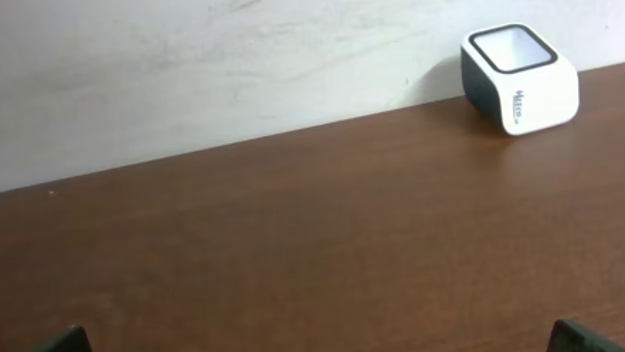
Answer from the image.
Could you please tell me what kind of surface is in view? A flat, dark brown surface
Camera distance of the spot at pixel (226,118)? 0.629 m
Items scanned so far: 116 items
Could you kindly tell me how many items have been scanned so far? So far, 116 items have been scanned.
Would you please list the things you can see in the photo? There is a white and dark cube-shaped device with a square window, a brown surface, a pale wall, and dark gripper tips at the bottom corners.
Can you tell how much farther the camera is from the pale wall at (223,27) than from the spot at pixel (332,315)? 0.240 m
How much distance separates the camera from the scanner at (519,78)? 0.477 m
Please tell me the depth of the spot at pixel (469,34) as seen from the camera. 0.540 m
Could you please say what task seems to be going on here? Unclear; the gripper isn't holding anything visible
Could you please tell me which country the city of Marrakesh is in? Morocco
